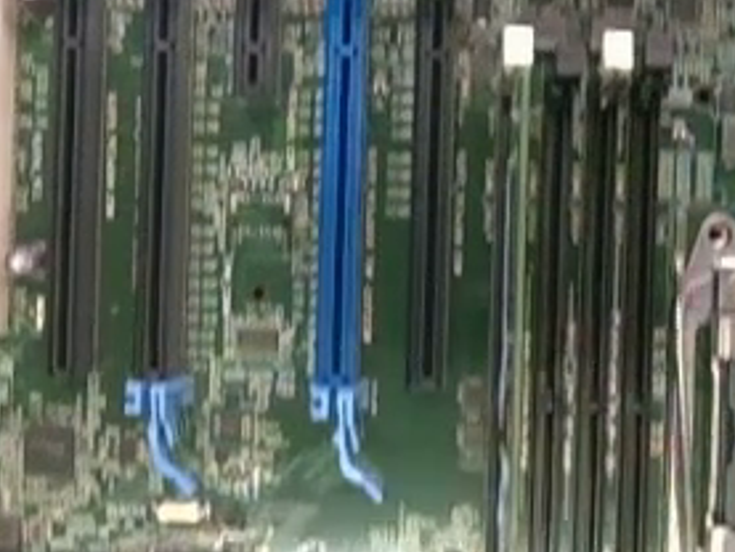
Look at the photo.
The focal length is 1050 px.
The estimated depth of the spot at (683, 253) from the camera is 0.239 meters.
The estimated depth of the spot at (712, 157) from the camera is 0.239 meters.
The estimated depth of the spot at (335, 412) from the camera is 0.246 meters.
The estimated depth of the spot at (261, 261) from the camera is 0.250 meters.
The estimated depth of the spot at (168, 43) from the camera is 0.243 meters.
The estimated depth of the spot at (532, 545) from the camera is 0.245 meters.
